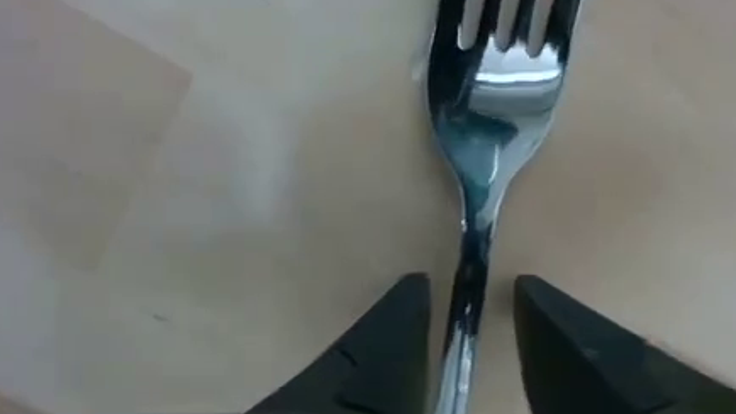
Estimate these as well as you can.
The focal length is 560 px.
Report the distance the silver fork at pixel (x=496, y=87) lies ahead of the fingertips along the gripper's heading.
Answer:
around 7 mm
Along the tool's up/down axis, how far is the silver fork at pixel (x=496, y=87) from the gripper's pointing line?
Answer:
up 40 mm
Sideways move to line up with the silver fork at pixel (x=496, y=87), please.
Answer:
right 1 mm
